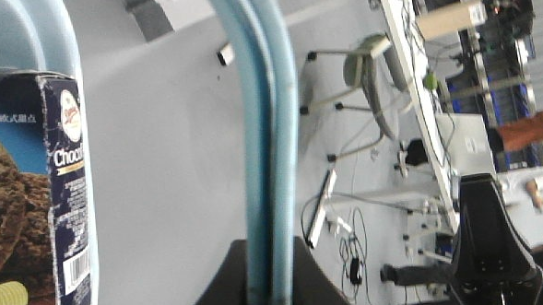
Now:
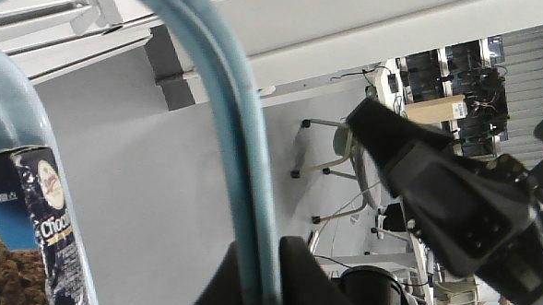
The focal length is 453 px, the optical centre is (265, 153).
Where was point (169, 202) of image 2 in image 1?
[159, 143]
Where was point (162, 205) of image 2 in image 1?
[152, 147]
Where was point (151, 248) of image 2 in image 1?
[144, 192]
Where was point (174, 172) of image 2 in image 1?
[162, 111]
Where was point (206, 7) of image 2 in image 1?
moved
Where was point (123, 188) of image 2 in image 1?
[101, 129]
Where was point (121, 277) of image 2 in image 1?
[112, 225]
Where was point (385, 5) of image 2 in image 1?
out of view
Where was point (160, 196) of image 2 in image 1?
[148, 137]
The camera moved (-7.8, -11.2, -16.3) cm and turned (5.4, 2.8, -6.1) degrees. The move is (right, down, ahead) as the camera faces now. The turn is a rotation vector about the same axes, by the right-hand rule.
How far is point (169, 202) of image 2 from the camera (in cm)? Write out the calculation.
In image 1: (159, 143)
Lens distortion: small
Corrected for the turn = (159, 143) rotated by (-5.4, -2.8, 6.1) degrees = (135, 173)
Disparity in x = 135 - 169 = -34 px
Pixels from centre = 135 - 265 = -130 px
Depth = (focal length × move right - pixels from centre × move ahead) / disparity = (453 × (-7.8) - (-130) × (-16.3)) / (-34) = (-3533.4 - 2119) / (-34) = -5652.4 / (-34) = 166.2 cm
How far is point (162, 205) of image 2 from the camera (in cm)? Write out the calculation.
In image 1: (152, 147)
Lens distortion: small
Corrected for the turn = (152, 147) rotated by (-5.4, -2.8, 6.1) degrees = (127, 177)
Disparity in x = 127 - 162 = -35 px
Pixels from centre = 127 - 265 = -138 px
Depth = (focal length × move right - pixels from centre × move ahead) / disparity = (453 × (-7.8) - (-138) × (-16.3)) / (-35) = (-3533.4 - 2249.4) / (-35) = -5782.8 / (-35) = 165.2 cm
